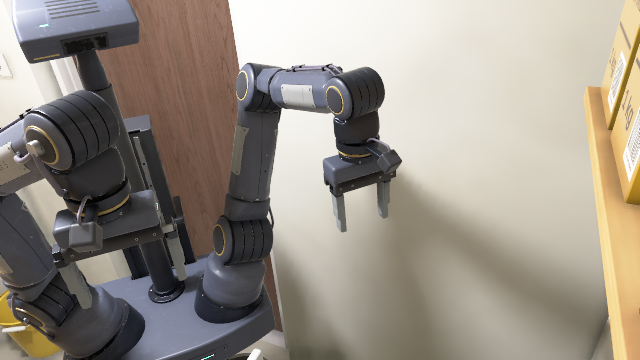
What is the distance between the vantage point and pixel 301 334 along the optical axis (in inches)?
67.28

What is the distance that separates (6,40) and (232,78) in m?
0.849

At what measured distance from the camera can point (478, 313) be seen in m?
1.284

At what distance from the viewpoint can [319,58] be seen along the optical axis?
3.537 feet

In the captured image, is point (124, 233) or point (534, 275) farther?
point (534, 275)

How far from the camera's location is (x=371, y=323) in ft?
4.935

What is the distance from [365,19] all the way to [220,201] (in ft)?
3.171

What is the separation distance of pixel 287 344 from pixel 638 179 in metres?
1.693

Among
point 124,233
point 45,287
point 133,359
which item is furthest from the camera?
point 133,359

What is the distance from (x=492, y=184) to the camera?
1059 millimetres

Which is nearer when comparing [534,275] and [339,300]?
[534,275]

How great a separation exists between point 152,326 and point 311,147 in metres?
0.597

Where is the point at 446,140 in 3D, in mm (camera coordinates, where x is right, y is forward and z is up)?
(300, 1051, 94)

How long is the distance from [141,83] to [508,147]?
3.980 ft

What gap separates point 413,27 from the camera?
949 mm

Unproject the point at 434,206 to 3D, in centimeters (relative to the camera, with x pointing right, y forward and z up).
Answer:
(29.9, 115.9, -6.9)

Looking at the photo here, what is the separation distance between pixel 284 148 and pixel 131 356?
25.29 inches

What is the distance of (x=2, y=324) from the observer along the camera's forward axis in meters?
1.795

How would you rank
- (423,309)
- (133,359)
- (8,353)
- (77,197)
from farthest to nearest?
(8,353) > (423,309) > (133,359) > (77,197)

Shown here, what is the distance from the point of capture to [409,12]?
0.937 m

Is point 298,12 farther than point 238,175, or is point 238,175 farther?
point 298,12

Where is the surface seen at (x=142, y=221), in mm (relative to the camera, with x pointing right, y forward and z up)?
(-209, 522, -49)

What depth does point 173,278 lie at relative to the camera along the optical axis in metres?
1.090
